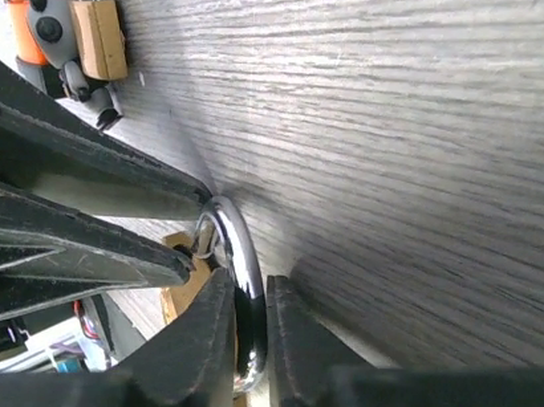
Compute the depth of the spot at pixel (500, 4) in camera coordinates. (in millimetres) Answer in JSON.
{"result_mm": 69}
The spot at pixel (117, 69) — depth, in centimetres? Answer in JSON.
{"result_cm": 18.1}
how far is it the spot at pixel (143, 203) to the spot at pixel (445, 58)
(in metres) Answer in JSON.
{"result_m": 0.112}
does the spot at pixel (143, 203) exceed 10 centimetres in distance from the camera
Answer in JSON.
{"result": true}
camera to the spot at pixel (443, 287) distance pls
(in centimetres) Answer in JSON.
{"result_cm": 9.6}
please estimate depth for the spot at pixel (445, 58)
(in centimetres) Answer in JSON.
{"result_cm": 7.9}
